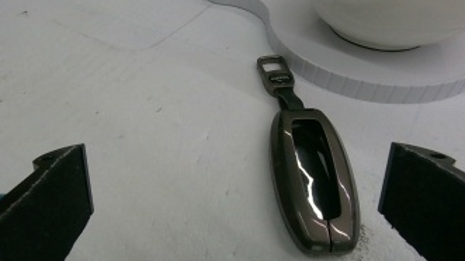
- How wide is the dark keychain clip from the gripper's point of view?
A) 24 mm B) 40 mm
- B
